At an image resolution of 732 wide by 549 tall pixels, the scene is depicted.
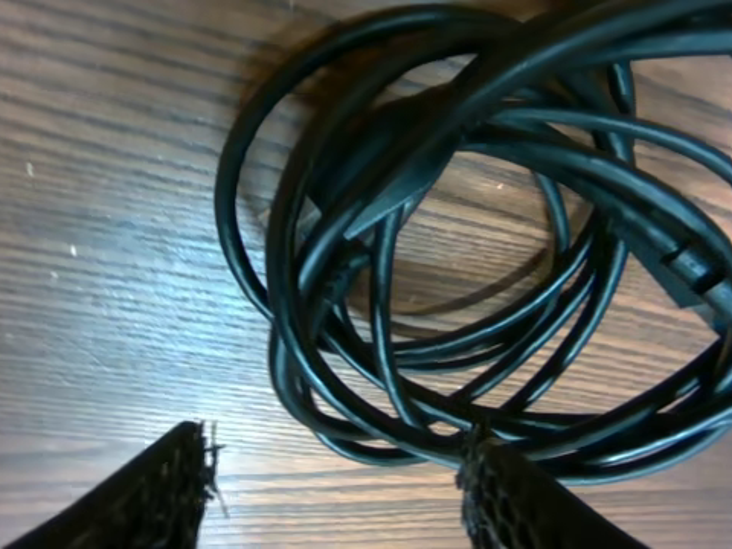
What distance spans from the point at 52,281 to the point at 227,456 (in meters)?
0.090

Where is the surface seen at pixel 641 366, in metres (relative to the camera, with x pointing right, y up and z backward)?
(0.099, -0.033, -0.182)

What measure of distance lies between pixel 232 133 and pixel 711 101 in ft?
0.388

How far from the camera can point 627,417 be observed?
0.384 feet

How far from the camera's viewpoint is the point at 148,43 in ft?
0.334

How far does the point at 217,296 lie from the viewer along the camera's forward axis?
14.0 cm

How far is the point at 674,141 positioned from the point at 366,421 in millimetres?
89

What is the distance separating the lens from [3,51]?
9.8 cm

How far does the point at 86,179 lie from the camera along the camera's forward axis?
11.6cm

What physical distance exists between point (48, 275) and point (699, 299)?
152mm

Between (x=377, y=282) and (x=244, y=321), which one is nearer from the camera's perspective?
(x=377, y=282)

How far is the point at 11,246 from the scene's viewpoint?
12.3cm

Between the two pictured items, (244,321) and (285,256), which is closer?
(285,256)

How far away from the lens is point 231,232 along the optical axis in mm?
123

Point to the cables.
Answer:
(508,243)

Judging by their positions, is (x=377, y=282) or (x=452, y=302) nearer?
(x=377, y=282)

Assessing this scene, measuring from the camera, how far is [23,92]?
103 mm

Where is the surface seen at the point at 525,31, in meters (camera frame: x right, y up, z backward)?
(0.028, 0.043, -0.089)
